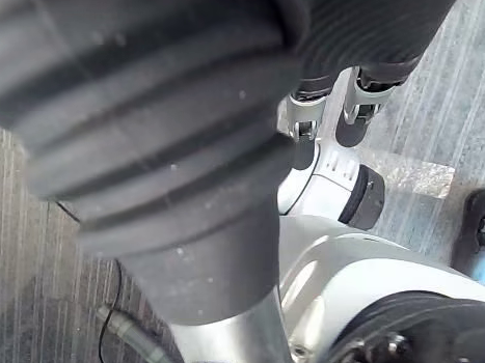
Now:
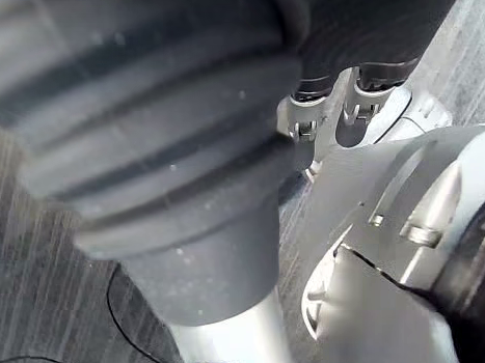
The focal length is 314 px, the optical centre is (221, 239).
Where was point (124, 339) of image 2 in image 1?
out of view
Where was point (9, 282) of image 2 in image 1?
[1, 361]
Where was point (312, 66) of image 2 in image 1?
on the gripper
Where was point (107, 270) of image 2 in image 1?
[95, 330]
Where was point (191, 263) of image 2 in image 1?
moved
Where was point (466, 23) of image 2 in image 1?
hidden
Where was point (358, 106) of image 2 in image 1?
on the gripper
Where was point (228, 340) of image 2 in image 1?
moved
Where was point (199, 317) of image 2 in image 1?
on the gripper
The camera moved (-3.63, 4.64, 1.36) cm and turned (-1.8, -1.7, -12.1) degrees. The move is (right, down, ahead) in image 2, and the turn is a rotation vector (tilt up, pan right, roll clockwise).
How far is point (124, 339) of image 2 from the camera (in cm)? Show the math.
Same point in image 1: out of view, so can't triangulate
Depth by eye ≈ 68.5 cm
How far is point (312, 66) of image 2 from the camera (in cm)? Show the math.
Same point in image 1: it moves with the camera, so can't triangulate
Depth by eye ≈ 10.5 cm
